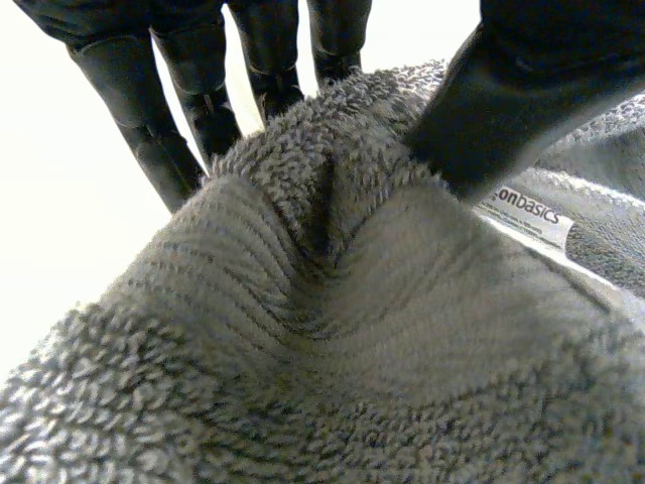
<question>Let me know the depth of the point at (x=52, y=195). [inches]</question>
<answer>Estimated at 21.3 inches.</answer>
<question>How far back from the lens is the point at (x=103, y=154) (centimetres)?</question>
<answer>The camera is 56.1 centimetres from the point at (x=103, y=154).</answer>
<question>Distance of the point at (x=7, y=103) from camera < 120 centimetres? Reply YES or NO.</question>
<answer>YES.</answer>
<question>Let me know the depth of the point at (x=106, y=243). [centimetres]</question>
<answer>56.2 centimetres, roughly.</answer>
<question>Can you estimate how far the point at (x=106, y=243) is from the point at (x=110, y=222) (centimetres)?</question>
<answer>That's roughly 3.1 centimetres.</answer>
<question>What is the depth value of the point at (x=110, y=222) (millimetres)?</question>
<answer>Roughly 560 millimetres.</answer>
